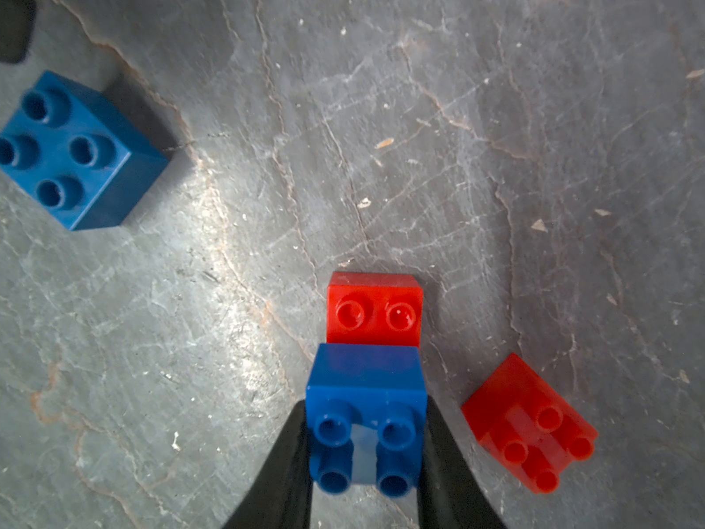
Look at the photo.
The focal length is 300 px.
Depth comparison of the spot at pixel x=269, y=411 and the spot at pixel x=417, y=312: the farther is the spot at pixel x=269, y=411.
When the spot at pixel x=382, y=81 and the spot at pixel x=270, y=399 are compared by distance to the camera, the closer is the spot at pixel x=382, y=81.
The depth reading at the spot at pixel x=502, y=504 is 0.13 m.
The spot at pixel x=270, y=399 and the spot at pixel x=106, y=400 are 0.07 m apart.
